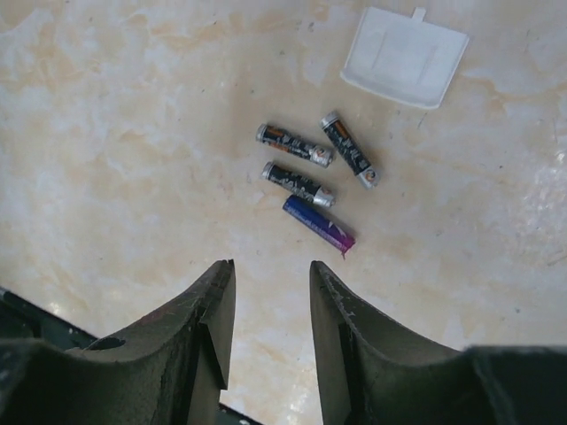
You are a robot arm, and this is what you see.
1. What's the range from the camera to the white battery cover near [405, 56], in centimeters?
17.9 cm.
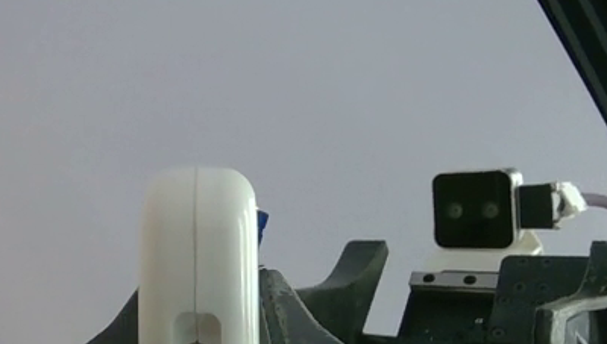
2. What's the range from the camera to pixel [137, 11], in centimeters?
84.3 cm.
